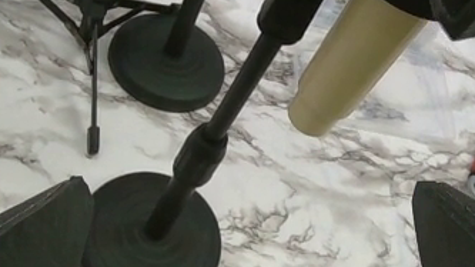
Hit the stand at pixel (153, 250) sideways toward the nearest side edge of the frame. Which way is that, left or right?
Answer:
left
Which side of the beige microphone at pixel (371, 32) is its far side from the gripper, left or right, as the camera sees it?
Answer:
right
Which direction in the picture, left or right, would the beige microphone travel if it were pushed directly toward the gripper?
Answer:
left
